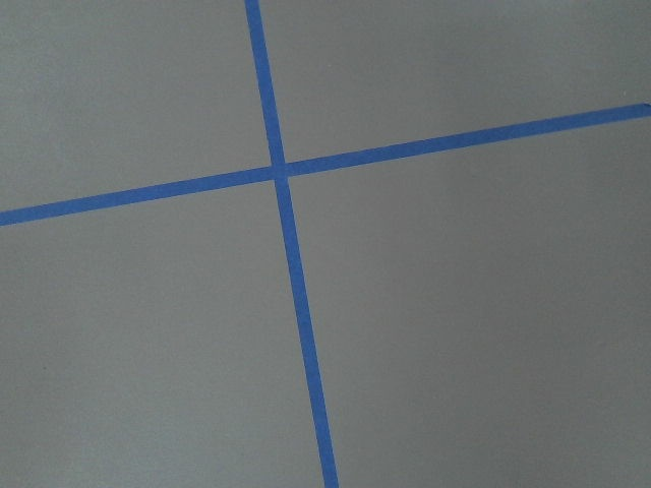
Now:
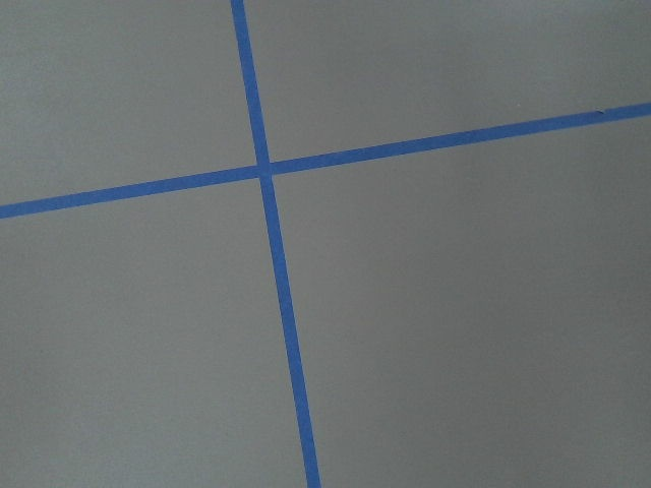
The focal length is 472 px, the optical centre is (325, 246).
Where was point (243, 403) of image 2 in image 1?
[260, 405]
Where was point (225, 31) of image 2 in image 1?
[235, 21]
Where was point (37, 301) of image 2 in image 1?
[47, 307]
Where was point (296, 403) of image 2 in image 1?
[313, 405]
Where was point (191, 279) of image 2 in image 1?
[205, 283]
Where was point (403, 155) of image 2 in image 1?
[422, 154]
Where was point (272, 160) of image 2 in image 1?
[287, 160]
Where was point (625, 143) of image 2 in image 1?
out of view
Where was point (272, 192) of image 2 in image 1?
[286, 194]
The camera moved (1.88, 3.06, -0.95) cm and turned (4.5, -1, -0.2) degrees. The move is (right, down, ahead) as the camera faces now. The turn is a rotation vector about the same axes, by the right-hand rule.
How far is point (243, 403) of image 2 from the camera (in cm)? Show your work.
In image 1: (260, 405)
Lens distortion: small
With the camera's turn undone = (260, 405) rotated by (-4.5, 1, 0.2) degrees = (266, 447)
Parallax in y = 447 - 403 = 44 px
Pixels from centre = 447 - 246 = 201 px
Depth = (focal length * move down - pixels from centre * move ahead) / parallax = (472 * 3.06 - 201 * (-0.95)) / 44 = (1444.32 - (-190.95)) / 44 = 1635.27 / 44 = 37.2 cm
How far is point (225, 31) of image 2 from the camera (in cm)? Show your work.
In image 1: (235, 21)
Lens distortion: small
With the camera's turn undone = (235, 21) rotated by (-4.5, 1, 0.2) degrees = (247, 65)
Parallax in y = 65 - 31 = 34 px
Pixels from centre = 65 - 246 = -181 px
Depth = (focal length * move down - pixels from centre * move ahead) / parallax = (472 * 3.06 - (-181) * (-0.95)) / 34 = (1444.32 - 171.95) / 34 = 1272.37 / 34 = 37.4 cm
